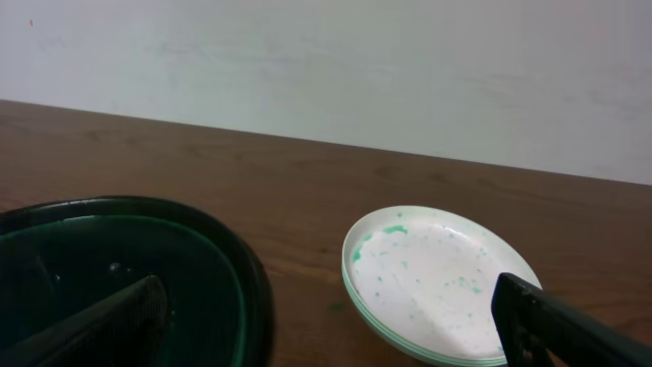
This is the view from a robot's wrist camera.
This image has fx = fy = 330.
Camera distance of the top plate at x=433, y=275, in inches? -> Estimated at 12.9 in.
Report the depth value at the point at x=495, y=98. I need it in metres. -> I'd estimate 0.541 m.
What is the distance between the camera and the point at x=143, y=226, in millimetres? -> Close to 372 mm.
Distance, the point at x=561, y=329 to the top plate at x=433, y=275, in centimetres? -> Estimated: 27.3 cm.
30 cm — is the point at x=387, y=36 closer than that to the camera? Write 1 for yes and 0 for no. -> 0
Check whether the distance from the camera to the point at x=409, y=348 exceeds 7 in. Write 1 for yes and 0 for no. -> 1
